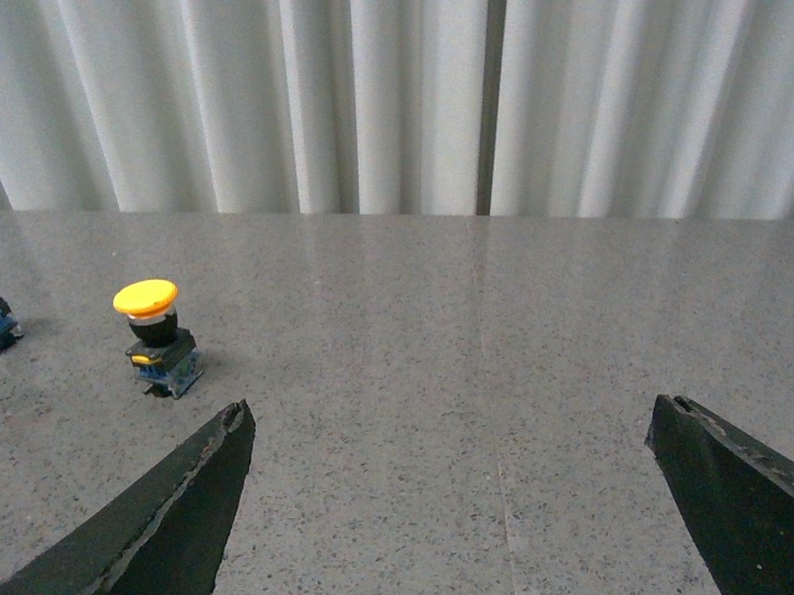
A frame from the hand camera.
how far is the yellow button at (144, 298) in front of gripper along the direction its pointing
Answer in centimetres. Use a full sentence.
Answer: Measured along the approach axis, the fingertips are short of the yellow button at (144, 298) by 19.4 centimetres.
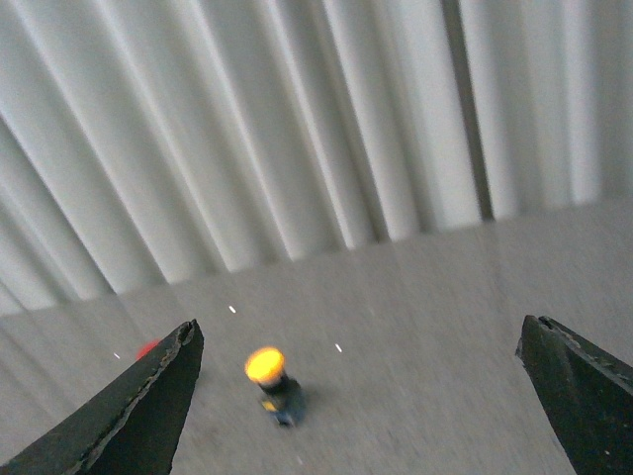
how far is the yellow button at (264, 365) in front of gripper along the direction its pointing
Answer in centimetres. Use a full sentence.
Answer: Measured along the approach axis, the fingertips are short of the yellow button at (264, 365) by 19.2 centimetres.
